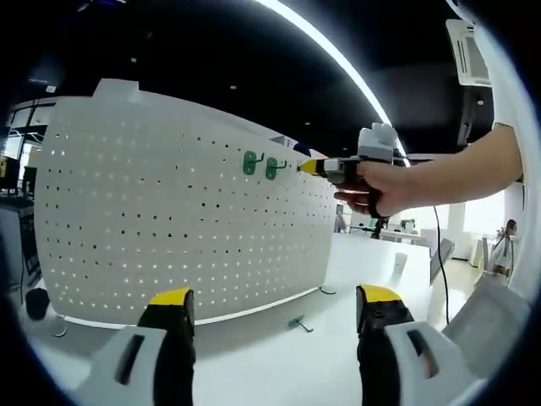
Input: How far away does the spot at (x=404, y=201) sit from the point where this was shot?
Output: The spot at (x=404, y=201) sits about 21.3 centimetres away.
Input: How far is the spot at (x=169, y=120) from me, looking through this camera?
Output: It's roughly 21.7 centimetres from the lens.
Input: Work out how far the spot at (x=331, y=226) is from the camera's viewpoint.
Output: About 52.1 centimetres from the camera.
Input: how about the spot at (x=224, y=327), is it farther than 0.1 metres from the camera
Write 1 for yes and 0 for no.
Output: 1
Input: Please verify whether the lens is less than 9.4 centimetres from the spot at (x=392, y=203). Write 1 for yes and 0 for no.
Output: 0
